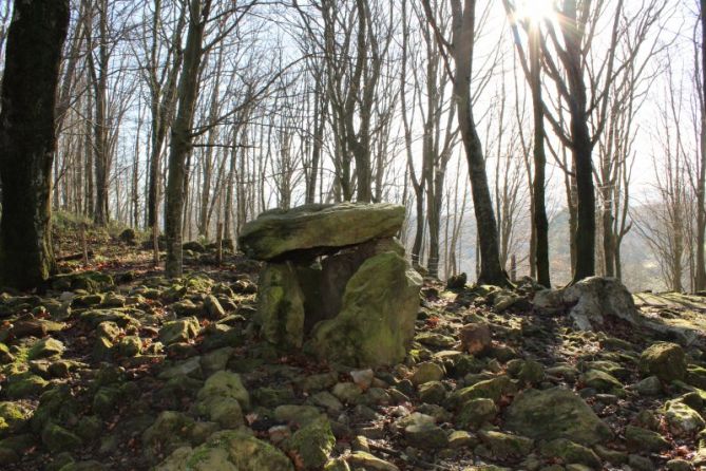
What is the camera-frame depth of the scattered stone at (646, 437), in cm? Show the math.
Edges: (624, 433), (669, 447)
Physical size across the view ≈ 34.4 cm
Size in the image = sqrt((669 - 624)^2 + (447 - 433)^2) = 47 px
Focal length ≈ 490 px
Distance from the camera = focal length * physical size / size in the image = 490 * 34.4 / 47 = 358.6 cm
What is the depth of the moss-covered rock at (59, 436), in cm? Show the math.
Edges: (42, 428), (77, 447)
Physical size across the view ≈ 27.0 cm
Size in the image = sqrt((77 - 42)^2 + (447 - 428)^2) = 40 px
Distance from the camera = focal length * physical size / size in the image = 490 * 27.0 / 40 = 330.8 cm
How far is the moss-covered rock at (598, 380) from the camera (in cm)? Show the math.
Edges: (581, 375), (622, 387)
Physical size across the view ≈ 38.7 cm
Size in the image = sqrt((622 - 581)^2 + (387 - 375)^2) = 43 px
Distance from the camera = focal length * physical size / size in the image = 490 * 38.7 / 43 = 441.0 cm
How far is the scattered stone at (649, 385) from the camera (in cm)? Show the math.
Edges: (632, 386), (662, 386)
Physical size across the view ≈ 26.3 cm
Size in the image = 662 - 632 = 30 px
Distance from the camera = focal length * physical size / size in the image = 490 * 26.3 / 30 = 429.6 cm
